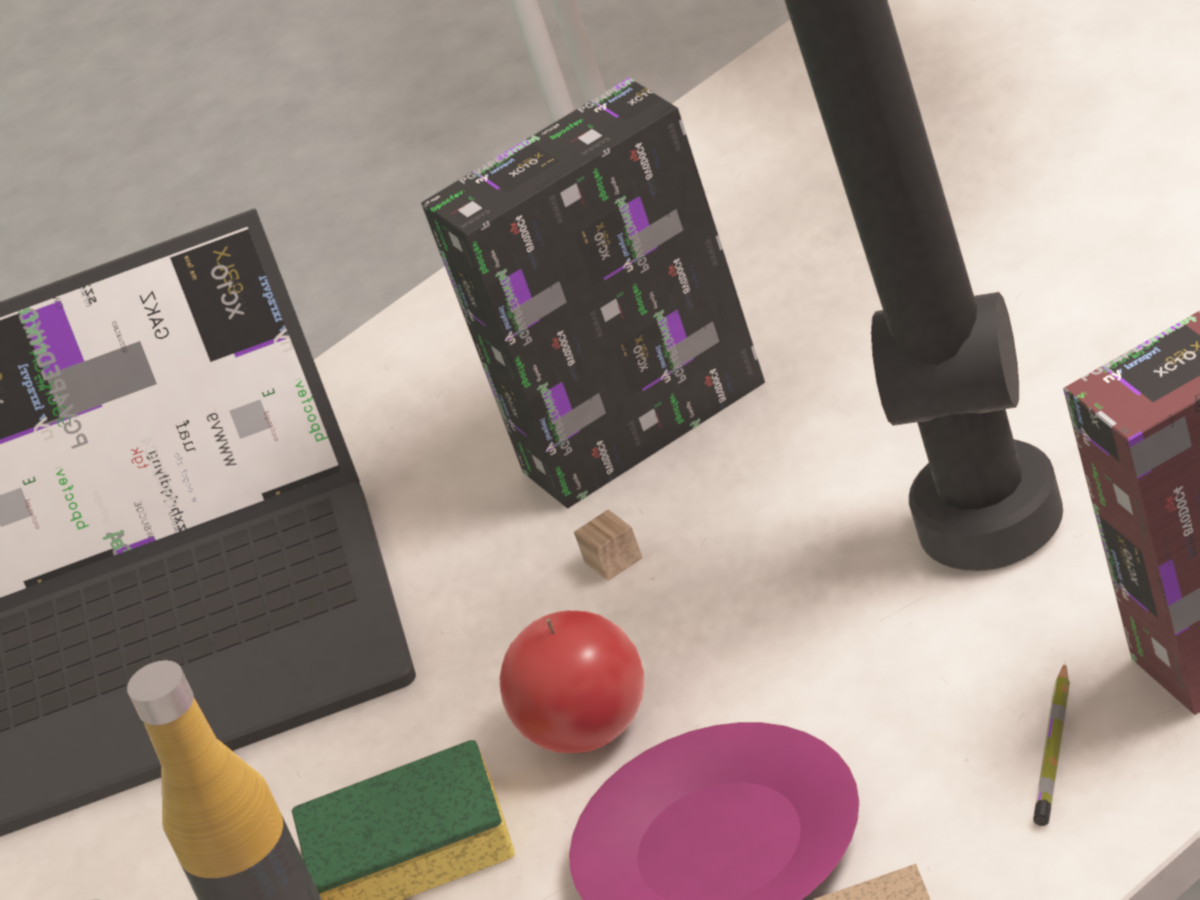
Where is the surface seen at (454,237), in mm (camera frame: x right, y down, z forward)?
(-87, -127, 2124)

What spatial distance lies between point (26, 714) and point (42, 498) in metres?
0.154

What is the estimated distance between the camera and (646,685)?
81.98 inches

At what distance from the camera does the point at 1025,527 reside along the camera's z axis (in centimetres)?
205.9

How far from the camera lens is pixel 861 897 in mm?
1872

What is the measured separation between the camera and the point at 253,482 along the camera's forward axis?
2.291 meters

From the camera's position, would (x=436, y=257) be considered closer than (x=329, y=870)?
No

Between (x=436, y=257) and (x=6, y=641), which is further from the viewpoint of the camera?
(x=436, y=257)

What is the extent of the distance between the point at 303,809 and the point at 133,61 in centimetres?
283.4

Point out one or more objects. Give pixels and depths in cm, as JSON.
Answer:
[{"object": "sponge", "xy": [405, 828], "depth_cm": 199.4}, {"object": "plate", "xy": [718, 818], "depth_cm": 197.3}]

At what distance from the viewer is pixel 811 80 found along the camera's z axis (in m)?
1.883

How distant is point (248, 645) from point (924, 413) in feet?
1.509

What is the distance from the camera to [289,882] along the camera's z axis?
1.903m

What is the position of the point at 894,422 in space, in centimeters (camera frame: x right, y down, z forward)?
(16.8, -1.6, 203.2)

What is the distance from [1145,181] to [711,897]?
0.653 m

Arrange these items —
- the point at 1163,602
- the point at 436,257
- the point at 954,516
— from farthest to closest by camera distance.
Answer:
the point at 436,257
the point at 954,516
the point at 1163,602

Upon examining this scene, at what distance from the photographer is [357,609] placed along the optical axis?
219.3 cm

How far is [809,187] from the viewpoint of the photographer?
95.80 inches
